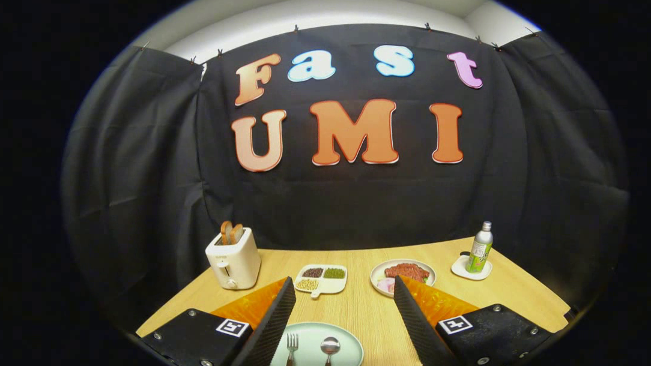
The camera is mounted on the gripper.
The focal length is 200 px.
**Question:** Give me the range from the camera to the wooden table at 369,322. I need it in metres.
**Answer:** I'd say 0.326m.

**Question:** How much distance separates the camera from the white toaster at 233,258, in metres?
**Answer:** I'd estimate 0.456m.

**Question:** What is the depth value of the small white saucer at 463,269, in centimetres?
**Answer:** Roughly 45.1cm from the viewpoint.

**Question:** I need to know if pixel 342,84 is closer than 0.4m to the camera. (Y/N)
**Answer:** N.

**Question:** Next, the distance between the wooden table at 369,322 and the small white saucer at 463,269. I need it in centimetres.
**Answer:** It's about 36.7cm.

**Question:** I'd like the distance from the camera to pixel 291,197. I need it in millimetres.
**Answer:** That's 844mm.

